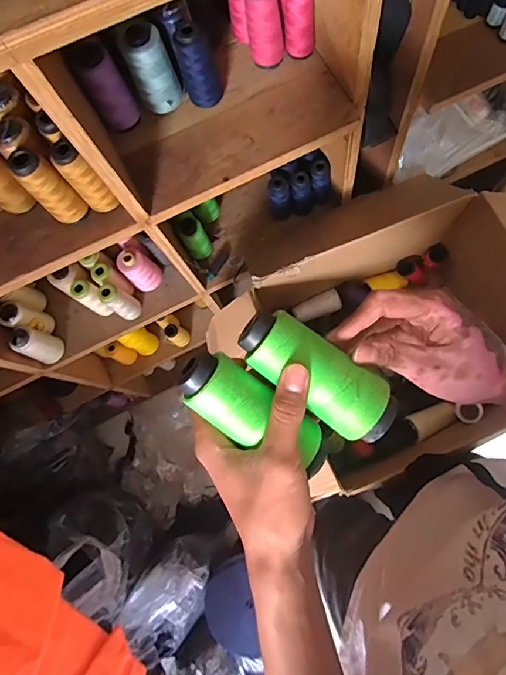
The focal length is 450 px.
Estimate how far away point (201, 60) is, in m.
0.575
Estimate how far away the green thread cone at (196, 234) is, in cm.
86.3
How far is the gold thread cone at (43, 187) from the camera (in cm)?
54.3
